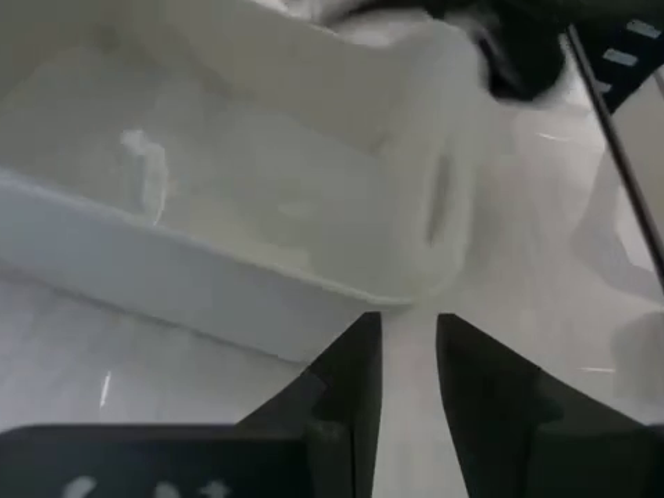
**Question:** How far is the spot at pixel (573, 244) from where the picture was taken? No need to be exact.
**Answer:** About 0.26 m from the camera.

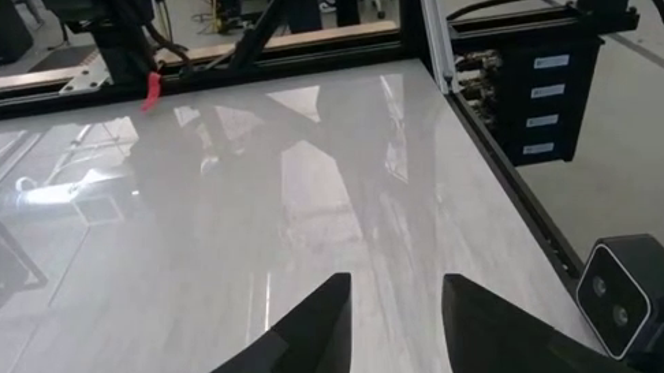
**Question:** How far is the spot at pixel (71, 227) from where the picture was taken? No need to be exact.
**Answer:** About 0.37 m from the camera.

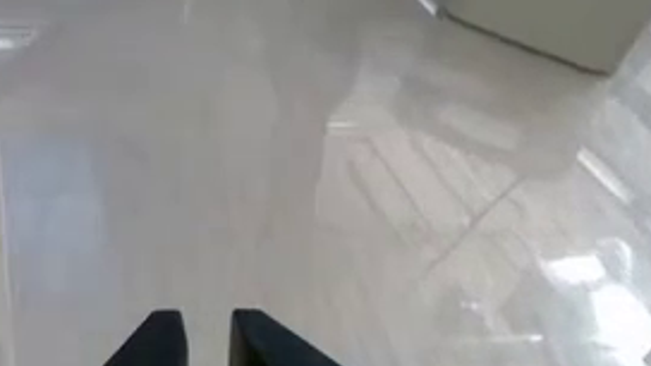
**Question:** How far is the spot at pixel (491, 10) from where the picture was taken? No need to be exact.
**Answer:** About 0.56 m from the camera.

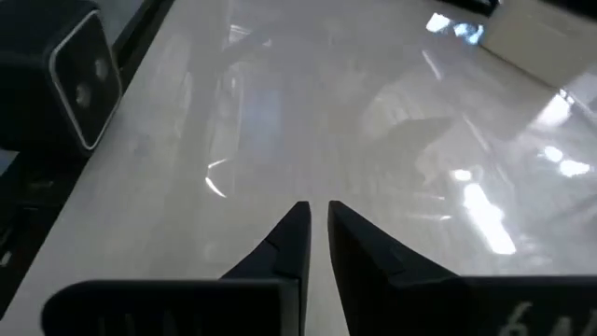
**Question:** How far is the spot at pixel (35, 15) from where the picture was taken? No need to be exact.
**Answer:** About 0.10 m from the camera.

